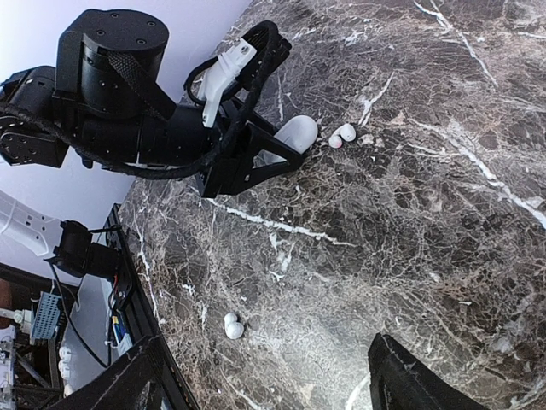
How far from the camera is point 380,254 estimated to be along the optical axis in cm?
20.9

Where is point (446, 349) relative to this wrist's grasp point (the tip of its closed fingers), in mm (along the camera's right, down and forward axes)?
(119, 42, 56)

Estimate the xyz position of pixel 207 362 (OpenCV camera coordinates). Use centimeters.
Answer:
(-6.2, 17.0, 28.4)

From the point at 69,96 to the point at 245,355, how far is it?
26.8 centimetres

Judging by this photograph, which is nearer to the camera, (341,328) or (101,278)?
(341,328)

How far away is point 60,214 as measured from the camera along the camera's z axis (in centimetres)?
59.7

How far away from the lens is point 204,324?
309 millimetres

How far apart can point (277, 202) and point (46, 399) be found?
3.685 meters

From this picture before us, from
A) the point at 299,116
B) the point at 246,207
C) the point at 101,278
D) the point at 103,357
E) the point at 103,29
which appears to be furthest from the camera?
the point at 101,278

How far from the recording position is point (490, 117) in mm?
176

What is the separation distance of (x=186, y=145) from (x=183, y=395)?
0.283m

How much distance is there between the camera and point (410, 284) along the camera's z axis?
0.606 feet

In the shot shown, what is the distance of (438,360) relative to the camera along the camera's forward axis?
151 millimetres

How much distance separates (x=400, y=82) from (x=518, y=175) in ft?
0.474

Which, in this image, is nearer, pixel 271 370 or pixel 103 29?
pixel 103 29

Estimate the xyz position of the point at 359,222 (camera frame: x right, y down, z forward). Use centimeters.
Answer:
(7.8, 1.4, 23.1)

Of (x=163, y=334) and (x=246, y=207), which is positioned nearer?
(x=246, y=207)

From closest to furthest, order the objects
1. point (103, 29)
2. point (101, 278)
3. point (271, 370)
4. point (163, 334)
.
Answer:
point (103, 29) → point (271, 370) → point (163, 334) → point (101, 278)

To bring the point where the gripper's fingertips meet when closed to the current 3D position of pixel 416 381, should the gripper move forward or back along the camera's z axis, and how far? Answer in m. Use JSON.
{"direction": "back", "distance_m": 0.033}

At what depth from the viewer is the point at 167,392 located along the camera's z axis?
1.013ft

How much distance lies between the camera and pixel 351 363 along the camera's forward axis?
191 millimetres

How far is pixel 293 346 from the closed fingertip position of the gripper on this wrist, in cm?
15.2

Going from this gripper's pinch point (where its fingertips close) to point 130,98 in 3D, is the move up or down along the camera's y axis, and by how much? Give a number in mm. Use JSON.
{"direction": "up", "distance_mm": 125}

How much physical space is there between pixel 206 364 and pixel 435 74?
375 mm

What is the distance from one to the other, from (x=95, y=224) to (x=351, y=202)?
657 mm

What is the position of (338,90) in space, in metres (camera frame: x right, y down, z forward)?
(0.081, -0.127, 0.299)

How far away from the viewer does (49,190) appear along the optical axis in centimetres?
56.1
